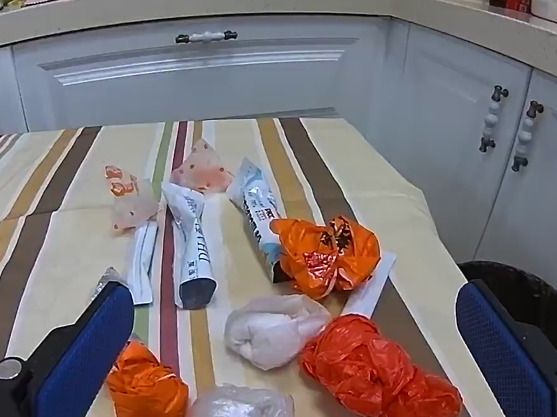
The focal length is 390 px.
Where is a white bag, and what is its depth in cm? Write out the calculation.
Location: (273, 328)
Opposite edges: (247, 302), (300, 351)
Size in the image = √((300 - 247)² + (351 - 302)²) = 72 px
Actual size ≈ 4.0 cm
Distance from the camera = focal length · actual size / size in the image = 390 · 4.0 / 72 = 21.7 cm
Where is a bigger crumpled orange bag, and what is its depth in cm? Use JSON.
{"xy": [378, 379], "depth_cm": 16.9}
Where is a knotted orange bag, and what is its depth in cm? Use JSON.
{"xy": [146, 391], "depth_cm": 15.8}
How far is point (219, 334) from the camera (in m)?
0.237
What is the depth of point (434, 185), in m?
0.798
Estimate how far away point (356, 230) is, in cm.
28.4
